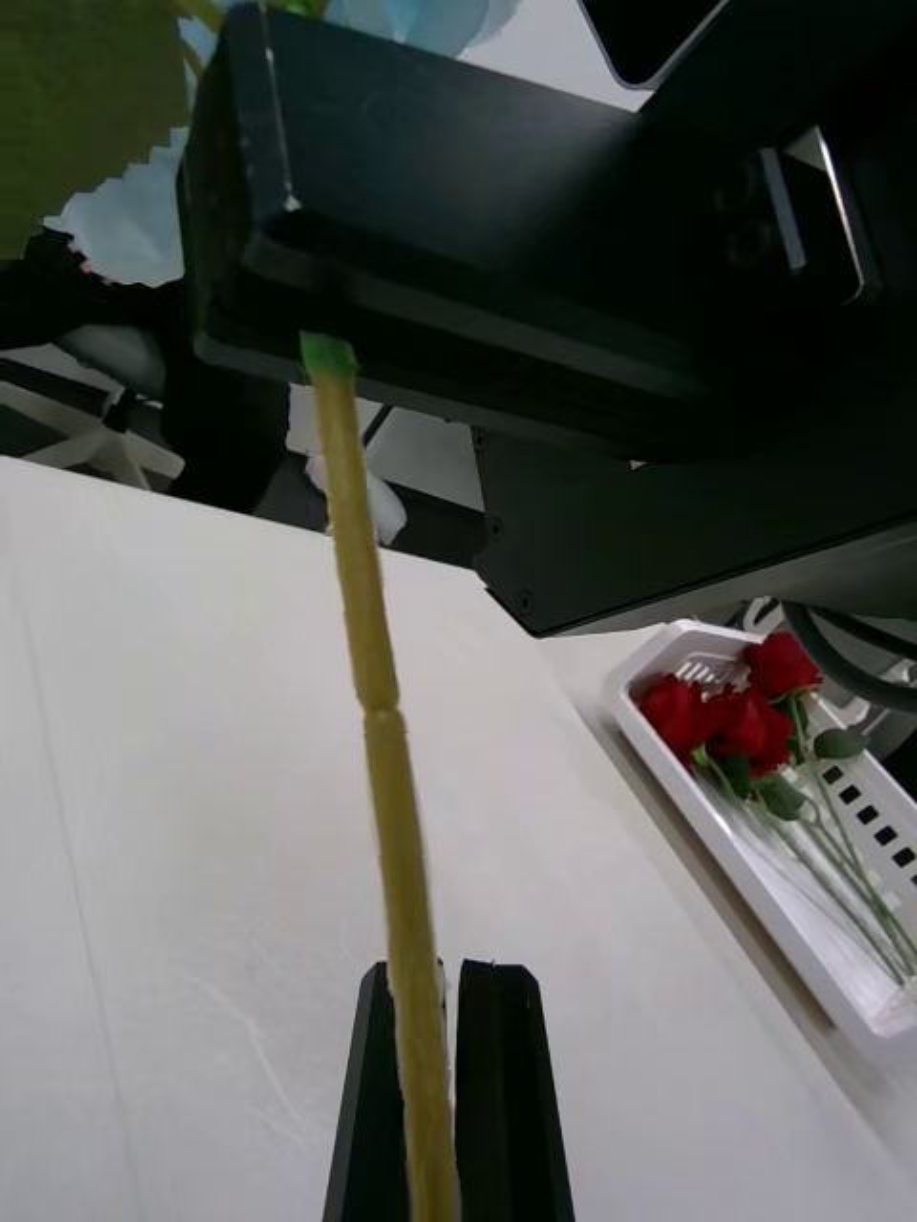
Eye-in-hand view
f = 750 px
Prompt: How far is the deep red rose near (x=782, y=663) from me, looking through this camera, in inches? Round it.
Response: 30 inches

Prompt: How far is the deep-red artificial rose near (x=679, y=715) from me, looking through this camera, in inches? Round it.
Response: 26 inches

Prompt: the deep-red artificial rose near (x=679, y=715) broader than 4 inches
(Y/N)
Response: N

